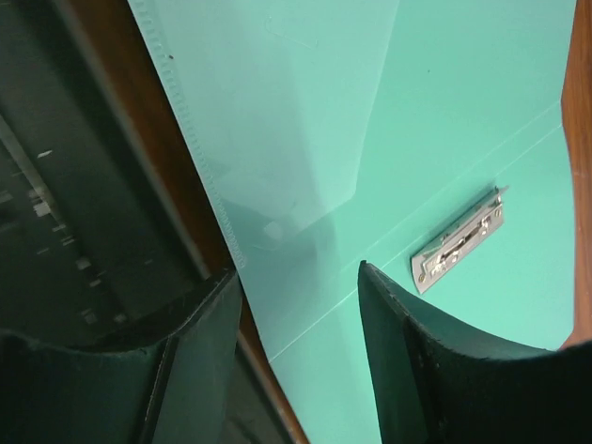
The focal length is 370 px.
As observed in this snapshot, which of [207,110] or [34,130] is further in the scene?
[207,110]

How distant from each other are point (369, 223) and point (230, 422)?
12.8cm

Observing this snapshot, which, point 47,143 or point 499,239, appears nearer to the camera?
point 47,143

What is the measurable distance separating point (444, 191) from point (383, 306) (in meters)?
0.160

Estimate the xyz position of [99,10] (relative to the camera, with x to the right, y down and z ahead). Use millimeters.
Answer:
(-67, -72, 127)

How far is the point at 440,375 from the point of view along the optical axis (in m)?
0.060

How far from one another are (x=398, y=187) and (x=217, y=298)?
0.144 m

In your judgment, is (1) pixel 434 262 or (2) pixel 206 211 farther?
(1) pixel 434 262

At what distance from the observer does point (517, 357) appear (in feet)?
0.136

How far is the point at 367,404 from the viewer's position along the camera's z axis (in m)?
0.239

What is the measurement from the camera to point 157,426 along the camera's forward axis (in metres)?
0.067

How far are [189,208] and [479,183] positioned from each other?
0.661ft

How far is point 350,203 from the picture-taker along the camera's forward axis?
0.653ft

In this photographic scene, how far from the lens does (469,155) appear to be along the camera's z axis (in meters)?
0.243

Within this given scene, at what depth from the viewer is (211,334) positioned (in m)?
0.097

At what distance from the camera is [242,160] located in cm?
16.3

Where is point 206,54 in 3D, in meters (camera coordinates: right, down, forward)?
(-0.036, -0.066, 0.147)

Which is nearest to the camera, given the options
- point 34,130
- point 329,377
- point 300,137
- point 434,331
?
point 434,331

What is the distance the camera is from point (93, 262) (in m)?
0.140

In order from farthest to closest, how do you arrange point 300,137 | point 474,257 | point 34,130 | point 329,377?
point 474,257
point 329,377
point 300,137
point 34,130

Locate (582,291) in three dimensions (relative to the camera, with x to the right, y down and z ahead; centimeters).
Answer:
(31.2, 7.6, 39.1)

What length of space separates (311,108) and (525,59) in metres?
0.187

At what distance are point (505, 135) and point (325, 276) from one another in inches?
6.82
